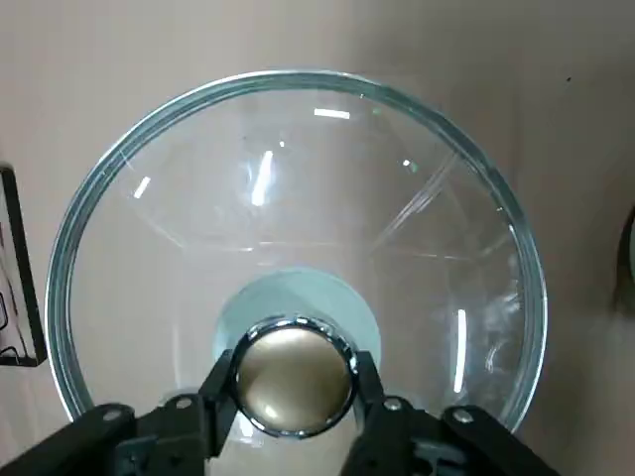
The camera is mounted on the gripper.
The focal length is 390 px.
Straight-line distance, the surface at 167,453 to the metal knob at pixel 296,369: 6.1 centimeters.
Straight-line distance, the surface at 21,418 to the surface at 333,64: 55.7 centimeters.
Straight-line distance, the surface at 414,415 to the surface at 374,322: 6.8 centimeters.
Straight-line distance, the surface at 260,53 to the surface at 166,455: 34.5 centimeters.
